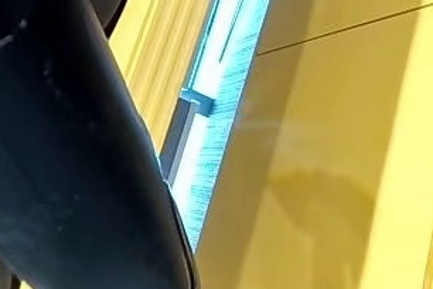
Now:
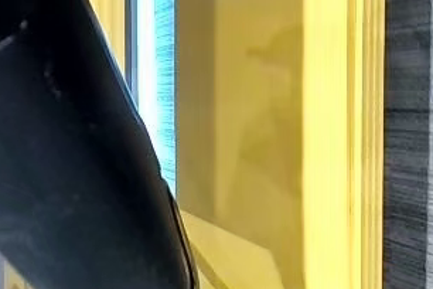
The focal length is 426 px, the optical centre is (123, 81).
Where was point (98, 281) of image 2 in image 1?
on the gripper
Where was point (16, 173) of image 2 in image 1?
on the gripper
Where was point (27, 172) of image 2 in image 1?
on the gripper
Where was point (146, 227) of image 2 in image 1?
on the gripper
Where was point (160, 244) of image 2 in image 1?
on the gripper
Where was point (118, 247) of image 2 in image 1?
on the gripper
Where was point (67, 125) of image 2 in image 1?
on the gripper
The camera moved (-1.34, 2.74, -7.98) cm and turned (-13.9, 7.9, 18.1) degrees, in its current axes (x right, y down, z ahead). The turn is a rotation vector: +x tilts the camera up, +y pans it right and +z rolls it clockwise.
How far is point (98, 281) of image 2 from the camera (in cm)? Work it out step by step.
Same point in image 1: it moves with the camera, so can't triangulate
Estimated depth ≈ 7.8 cm
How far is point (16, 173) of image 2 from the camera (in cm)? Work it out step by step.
Same point in image 1: it moves with the camera, so can't triangulate
Estimated depth ≈ 6.5 cm
